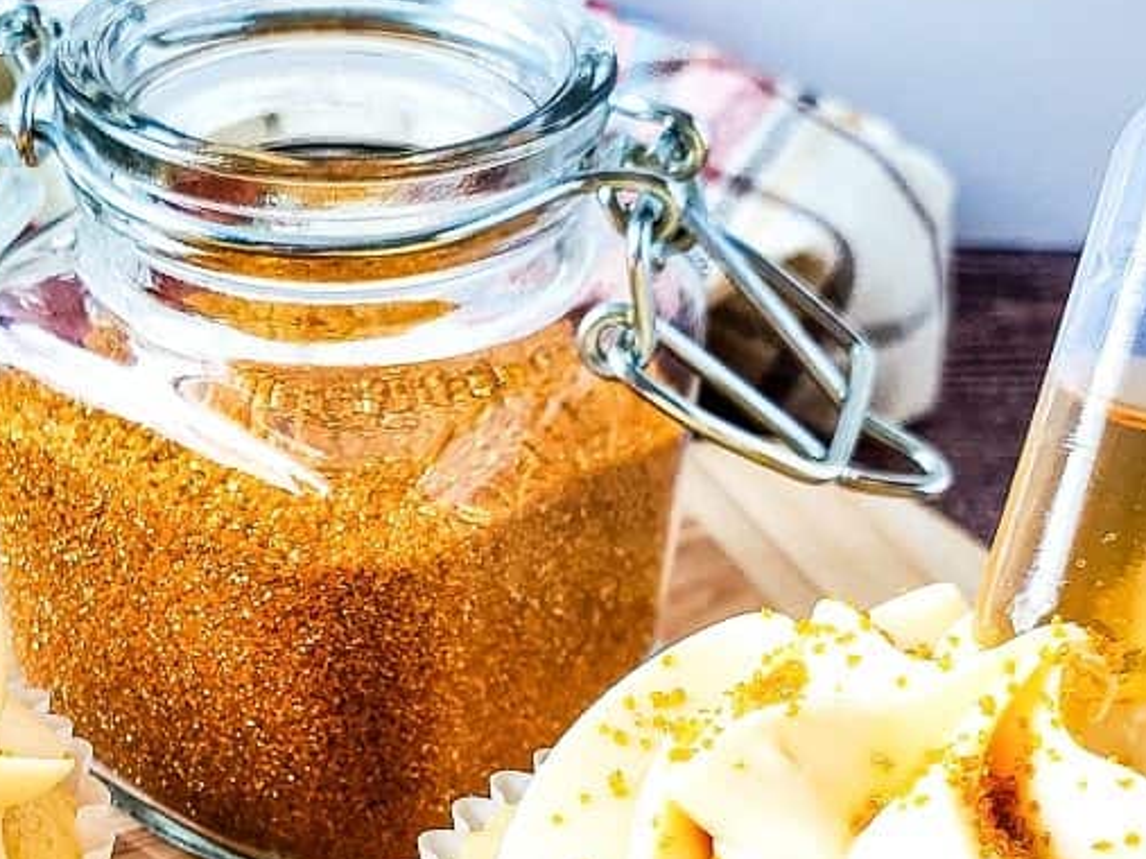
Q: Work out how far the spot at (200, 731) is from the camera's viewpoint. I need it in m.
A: 0.309
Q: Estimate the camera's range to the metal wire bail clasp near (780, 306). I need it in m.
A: 0.311
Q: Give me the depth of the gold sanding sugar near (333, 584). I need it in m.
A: 0.291
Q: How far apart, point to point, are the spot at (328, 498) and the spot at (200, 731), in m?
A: 0.028
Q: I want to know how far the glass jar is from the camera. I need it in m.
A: 0.293
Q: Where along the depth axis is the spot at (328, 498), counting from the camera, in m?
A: 0.290
